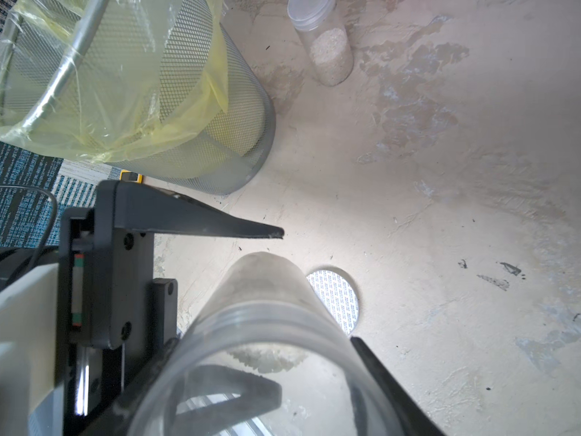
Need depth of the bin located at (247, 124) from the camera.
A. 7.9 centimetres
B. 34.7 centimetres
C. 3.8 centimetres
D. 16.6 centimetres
B
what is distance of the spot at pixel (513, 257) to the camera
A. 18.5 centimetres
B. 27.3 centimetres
B
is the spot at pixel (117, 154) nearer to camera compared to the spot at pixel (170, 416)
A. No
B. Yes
A
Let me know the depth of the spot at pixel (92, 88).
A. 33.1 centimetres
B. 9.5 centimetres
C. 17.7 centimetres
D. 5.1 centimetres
C
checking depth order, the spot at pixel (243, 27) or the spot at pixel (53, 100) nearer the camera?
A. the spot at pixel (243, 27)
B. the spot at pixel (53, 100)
B
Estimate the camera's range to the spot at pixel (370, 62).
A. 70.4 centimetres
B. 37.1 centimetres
B
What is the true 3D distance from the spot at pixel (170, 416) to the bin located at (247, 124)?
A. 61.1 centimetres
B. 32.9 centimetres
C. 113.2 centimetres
B
